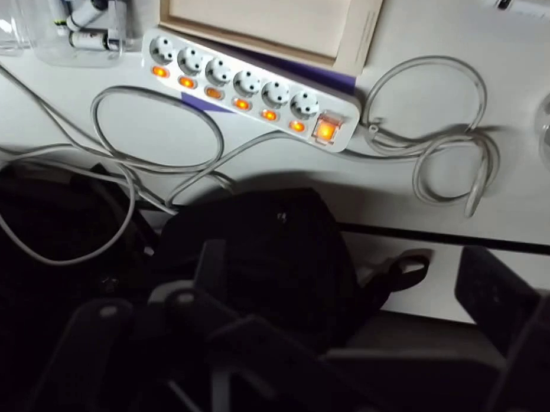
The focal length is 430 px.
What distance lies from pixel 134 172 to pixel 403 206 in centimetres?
45.3

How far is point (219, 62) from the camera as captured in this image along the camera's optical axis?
1.959ft

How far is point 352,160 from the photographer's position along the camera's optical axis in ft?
2.127

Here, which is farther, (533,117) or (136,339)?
(533,117)

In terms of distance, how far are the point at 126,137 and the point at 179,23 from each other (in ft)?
0.724

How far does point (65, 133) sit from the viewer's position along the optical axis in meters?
0.744

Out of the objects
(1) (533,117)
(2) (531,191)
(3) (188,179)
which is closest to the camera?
(1) (533,117)

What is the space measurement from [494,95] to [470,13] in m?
0.107

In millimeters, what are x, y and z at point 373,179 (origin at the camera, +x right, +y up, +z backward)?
(147, 40, -657)

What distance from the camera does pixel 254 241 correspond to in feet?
1.900

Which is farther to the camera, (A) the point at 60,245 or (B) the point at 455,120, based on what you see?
(A) the point at 60,245

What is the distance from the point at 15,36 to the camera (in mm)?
674

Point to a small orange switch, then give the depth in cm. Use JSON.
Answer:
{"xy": [241, 104], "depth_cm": 60.8}

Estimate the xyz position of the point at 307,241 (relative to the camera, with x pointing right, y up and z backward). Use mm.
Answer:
(45, -50, -600)

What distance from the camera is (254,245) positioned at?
0.575m

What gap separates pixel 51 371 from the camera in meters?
0.086

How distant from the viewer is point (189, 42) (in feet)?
1.899

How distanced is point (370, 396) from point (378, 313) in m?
0.737
